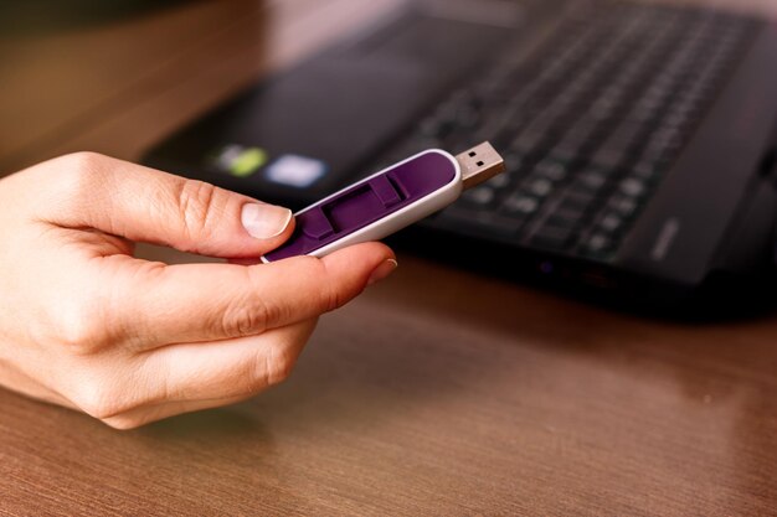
Question: Is it the retractable usb slider near (x=389, y=200) or the green logo sticker near (x=240, y=160) that's farther from the camera?
Answer: Probably the green logo sticker.

Question: What is the direct line distance between the retractable usb slider near (x=389, y=200) and pixel (x=664, y=143)? (Unit: centimetres)
Answer: My estimate is 16.9 centimeters.

Question: Estimate how far from the lens the metal usb connector near (x=479, y=164) is. (Unit: centimetres)
Answer: About 32.1 centimeters.

Question: Check whether pixel (x=664, y=143) lies at a greater depth than pixel (x=346, y=422). True or false?
Answer: True.

Question: Find the distance between pixel (x=55, y=79) and the camera. (Unit: centimetres)
Answer: It's 56.5 centimeters away.

Question: What's the distance from my viewpoint to pixel (x=550, y=409)? (Unit: centimetres)
Answer: Somewhere near 35.4 centimeters.

